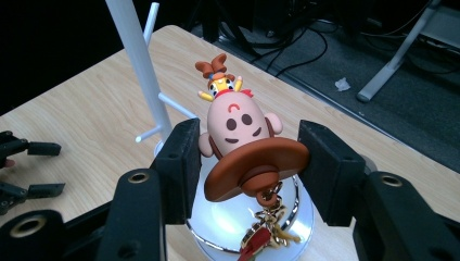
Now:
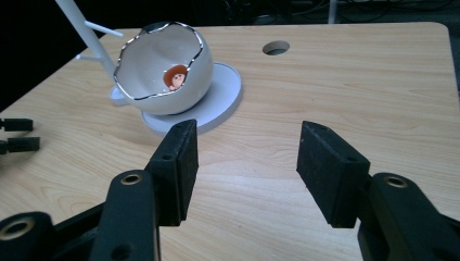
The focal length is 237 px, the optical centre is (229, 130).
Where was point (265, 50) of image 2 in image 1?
hidden
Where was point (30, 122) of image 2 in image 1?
[59, 148]
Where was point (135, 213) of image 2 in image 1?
on the gripper
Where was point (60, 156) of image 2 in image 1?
hidden
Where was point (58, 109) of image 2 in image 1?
[90, 133]
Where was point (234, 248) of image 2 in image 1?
out of view
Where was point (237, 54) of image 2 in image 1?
hidden
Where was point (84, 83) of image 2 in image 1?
[126, 102]
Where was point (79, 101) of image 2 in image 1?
[116, 133]
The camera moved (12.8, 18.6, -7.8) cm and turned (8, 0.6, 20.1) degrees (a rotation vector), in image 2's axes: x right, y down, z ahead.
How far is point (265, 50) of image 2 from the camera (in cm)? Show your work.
Same point in image 1: hidden, so can't triangulate
Depth ≈ 45.2 cm
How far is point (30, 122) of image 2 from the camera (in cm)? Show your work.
Same point in image 1: (59, 148)
Lens distortion: small
Corrected for the turn = (59, 148) rotated by (-8, -0.6, -20.1) degrees = (72, 243)
Shift in y = 243 - 122 = 121 px
Pixels from centre = 243 - 130 = 113 px
Depth = (focal length · move down - pixels from centre · move ahead) / shift = (237 · 18.6 - 113 · (-7.8)) / 121 = (4408.2 - (-881.4)) / 121 = 5289.6 / 121 = 43.7 cm
